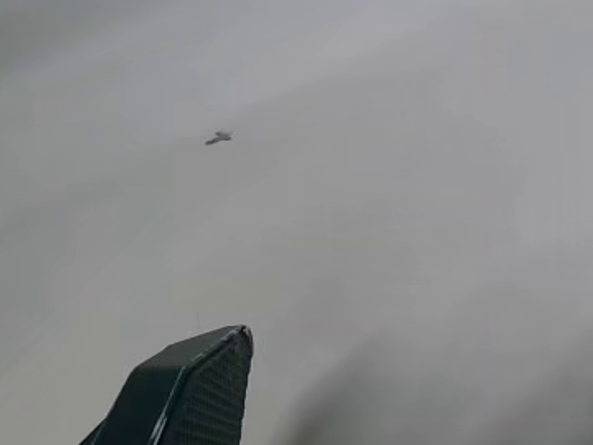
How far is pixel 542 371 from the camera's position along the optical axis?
0.119 meters

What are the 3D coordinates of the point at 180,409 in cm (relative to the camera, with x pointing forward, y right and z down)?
(7.2, -1.3, 2.0)

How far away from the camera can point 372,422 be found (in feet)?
0.400

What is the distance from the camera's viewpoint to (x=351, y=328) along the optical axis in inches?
5.51

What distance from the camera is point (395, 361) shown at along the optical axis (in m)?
0.131

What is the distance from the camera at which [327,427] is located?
12.4 cm

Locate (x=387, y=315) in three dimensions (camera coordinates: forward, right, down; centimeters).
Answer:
(14.0, 2.0, 2.0)

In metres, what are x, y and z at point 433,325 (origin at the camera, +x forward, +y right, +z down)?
(0.135, 0.029, 0.022)

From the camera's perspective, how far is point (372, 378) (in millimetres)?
129

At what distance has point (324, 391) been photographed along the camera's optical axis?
0.130 m

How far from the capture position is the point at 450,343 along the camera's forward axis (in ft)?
0.428

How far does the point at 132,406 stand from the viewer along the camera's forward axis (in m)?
0.071
